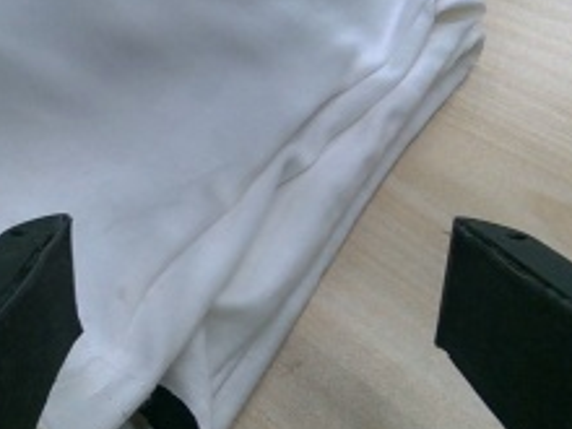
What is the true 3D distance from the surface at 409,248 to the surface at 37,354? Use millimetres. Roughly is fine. 113
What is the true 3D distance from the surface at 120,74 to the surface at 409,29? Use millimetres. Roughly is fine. 86
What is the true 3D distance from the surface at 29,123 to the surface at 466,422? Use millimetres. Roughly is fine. 138
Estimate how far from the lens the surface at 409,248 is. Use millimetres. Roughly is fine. 164
